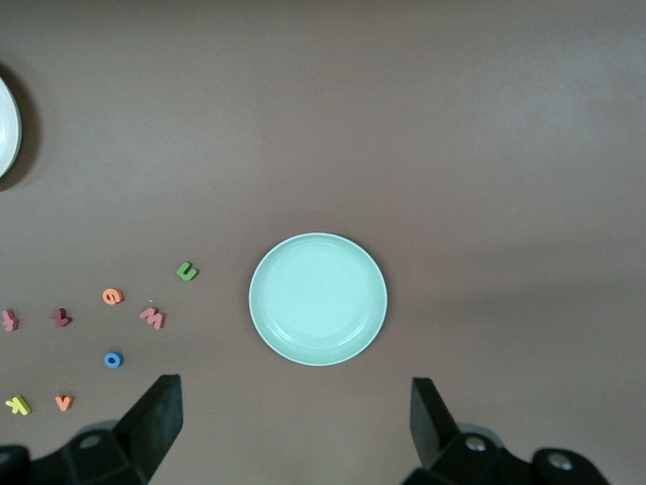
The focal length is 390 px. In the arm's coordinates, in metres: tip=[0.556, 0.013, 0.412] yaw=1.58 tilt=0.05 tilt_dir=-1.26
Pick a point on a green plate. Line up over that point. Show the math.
Green plate: at (318, 299)
Where the gripper would land: (327, 248)
Error right in the picture ≈ -0.015 m
Error up in the picture ≈ -0.076 m
Picture right, in the arm's axes = (cos(yaw), sin(yaw)) = (cos(1.58), sin(1.58)) = (-0.009, 1.000)
Picture up, in the arm's axes = (-sin(yaw), cos(yaw)) = (-1.000, -0.009)
Move = error right × picture right + error up × picture up = -0.015 × (-0.009, 1.000) + (-0.076) × (-1.000, -0.009) = (0.076, -0.014) m
Goal = tip + move = (0.556, 0.013) + (0.076, -0.014) = (0.632, -0.001) m
Length of the move = √(0.076² + (-0.014)²) = 0.077 m
Already lined up (within 0.02 m)? 0.077 ≥ 0.02, so no
